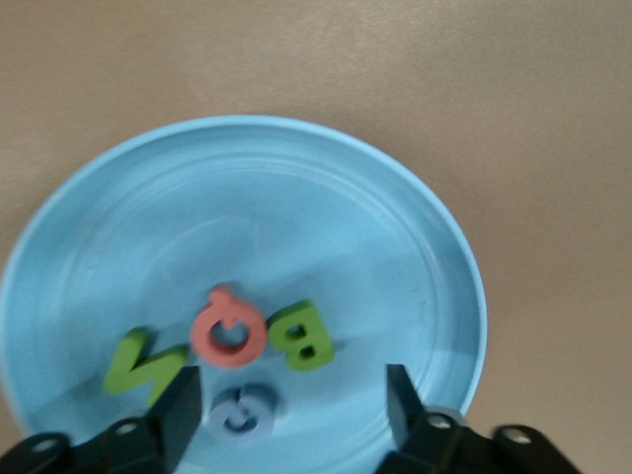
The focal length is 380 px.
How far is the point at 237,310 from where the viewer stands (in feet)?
0.55

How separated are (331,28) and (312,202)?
0.227ft

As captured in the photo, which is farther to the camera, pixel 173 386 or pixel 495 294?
pixel 495 294

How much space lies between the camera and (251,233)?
165mm

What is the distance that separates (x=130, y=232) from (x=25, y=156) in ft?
0.17

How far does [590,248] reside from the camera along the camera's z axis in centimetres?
18.6

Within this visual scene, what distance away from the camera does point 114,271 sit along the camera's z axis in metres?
0.16

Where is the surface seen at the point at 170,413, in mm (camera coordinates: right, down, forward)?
(-47, 56, 121)

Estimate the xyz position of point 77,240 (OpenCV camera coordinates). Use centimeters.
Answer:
(-9.6, 0.1, 15.2)

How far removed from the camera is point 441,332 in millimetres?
178

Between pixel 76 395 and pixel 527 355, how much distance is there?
0.727 feet

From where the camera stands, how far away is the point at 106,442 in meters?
0.10

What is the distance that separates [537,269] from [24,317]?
226mm

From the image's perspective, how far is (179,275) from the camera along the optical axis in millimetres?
167

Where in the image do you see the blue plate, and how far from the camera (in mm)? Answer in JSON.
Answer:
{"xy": [297, 218], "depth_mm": 164}

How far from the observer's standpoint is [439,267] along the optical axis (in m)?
0.17

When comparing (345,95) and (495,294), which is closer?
(345,95)

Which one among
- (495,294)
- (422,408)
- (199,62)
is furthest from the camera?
(495,294)
